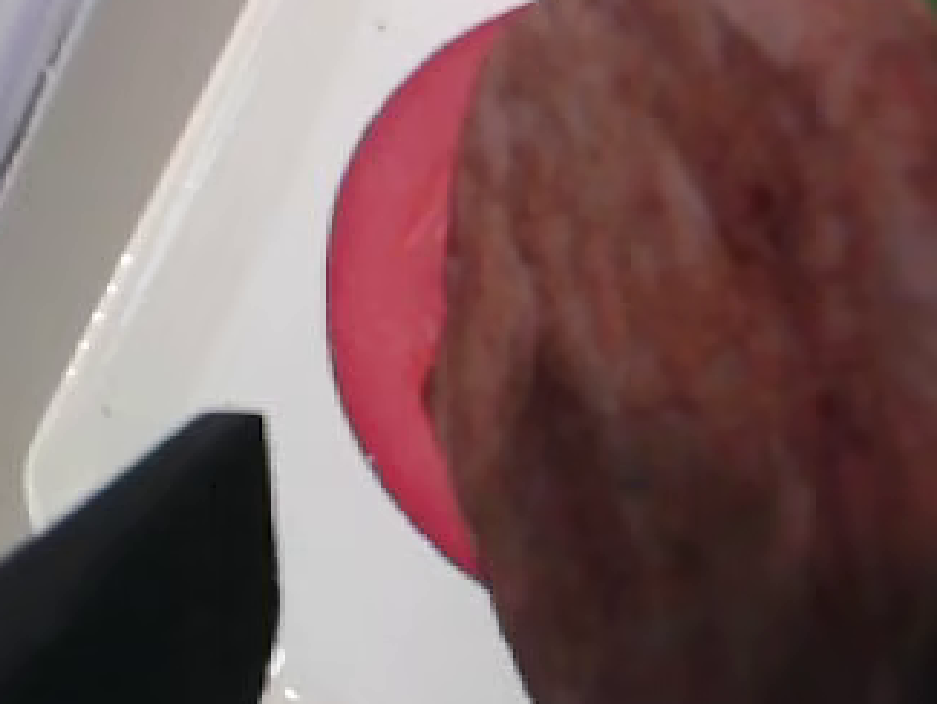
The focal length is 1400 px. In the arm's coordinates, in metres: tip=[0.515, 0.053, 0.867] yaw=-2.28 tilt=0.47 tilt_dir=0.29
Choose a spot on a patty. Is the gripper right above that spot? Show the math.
Patty: at (791, 434)
Spot straight below the gripper: (634, 501)
Offset right in the image: about 0.019 m
Offset up in the image: about 0.013 m
Image right, in the arm's axes = (cos(yaw), sin(yaw)) = (cos(-2.28), sin(-2.28)) = (-0.651, -0.759)
Image up, in the arm's axes = (-sin(yaw), cos(yaw)) = (0.759, -0.651)
Move = offset right * image right + offset up * image up = 0.019 * (-0.651, -0.759) + 0.013 * (0.759, -0.651) = (-0.003, -0.023) m
New position = tip + move = (0.515, 0.053) + (-0.003, -0.023) = (0.512, 0.030) m
Distance to move = sqrt((-0.003)^2 + (-0.023)^2) = 0.023 m
Lined up (within 0.02 m)? 0.023 >= 0.02, so no
